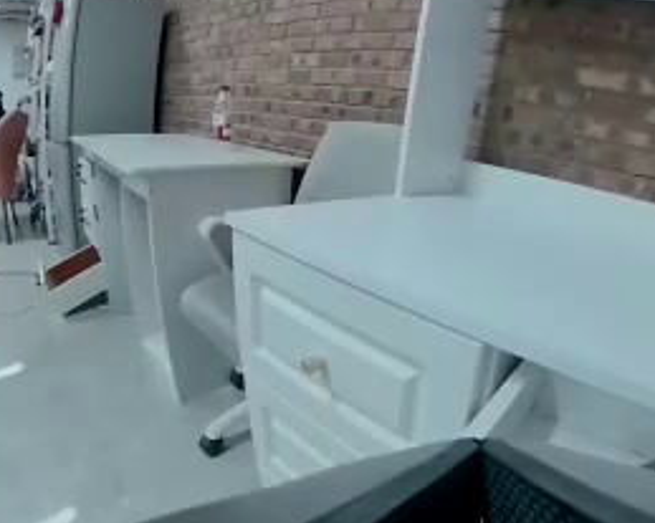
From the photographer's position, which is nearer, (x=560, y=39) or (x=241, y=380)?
(x=560, y=39)

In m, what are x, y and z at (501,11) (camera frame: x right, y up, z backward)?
(0.388, 0.647, -0.796)

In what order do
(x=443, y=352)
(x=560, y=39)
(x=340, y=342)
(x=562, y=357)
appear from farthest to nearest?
1. (x=560, y=39)
2. (x=340, y=342)
3. (x=443, y=352)
4. (x=562, y=357)

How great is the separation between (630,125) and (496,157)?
1.140ft

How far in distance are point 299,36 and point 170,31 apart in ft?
4.390

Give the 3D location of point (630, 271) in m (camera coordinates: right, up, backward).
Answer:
(0.402, -0.014, -0.405)

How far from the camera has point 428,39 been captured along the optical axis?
0.670m

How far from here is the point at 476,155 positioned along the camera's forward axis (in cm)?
93.6

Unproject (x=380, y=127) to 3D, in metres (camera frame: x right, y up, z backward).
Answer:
(0.143, 0.406, -1.137)

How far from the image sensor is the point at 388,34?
1078mm

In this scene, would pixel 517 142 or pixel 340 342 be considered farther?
pixel 517 142

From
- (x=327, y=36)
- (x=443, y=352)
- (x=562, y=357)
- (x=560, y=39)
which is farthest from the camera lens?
(x=327, y=36)

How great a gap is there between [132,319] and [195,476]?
3.212 ft

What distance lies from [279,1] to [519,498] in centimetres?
176.7

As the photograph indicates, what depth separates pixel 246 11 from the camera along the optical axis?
63.65 inches

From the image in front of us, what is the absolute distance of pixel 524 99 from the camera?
0.803 m

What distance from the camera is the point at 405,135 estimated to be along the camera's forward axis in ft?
2.391

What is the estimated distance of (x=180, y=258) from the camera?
1.174m

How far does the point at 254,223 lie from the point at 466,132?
597 millimetres

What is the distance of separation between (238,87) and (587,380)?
1835 mm

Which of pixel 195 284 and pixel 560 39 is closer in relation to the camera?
pixel 560 39

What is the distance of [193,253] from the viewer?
1191mm

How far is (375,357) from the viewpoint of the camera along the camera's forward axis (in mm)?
389
